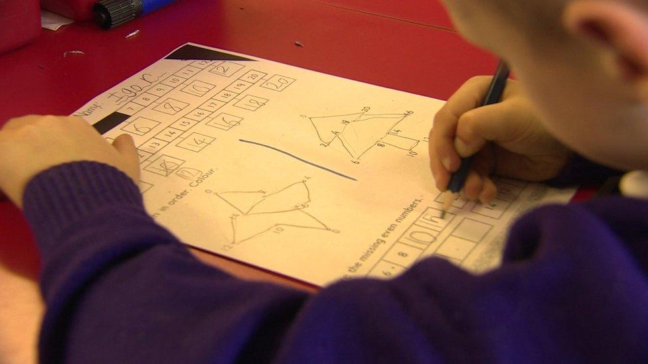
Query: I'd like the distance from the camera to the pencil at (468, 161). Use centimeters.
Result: It's about 60 cm away.
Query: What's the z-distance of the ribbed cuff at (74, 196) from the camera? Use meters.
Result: Looks like 0.53 m.
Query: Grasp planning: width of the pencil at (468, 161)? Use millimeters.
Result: About 7 mm, judging by the image.
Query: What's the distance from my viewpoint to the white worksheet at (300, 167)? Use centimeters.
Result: Depth: 61 cm.
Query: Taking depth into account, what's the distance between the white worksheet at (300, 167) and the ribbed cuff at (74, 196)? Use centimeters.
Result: Close to 14 cm.
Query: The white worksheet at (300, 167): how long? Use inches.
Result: 11 in.
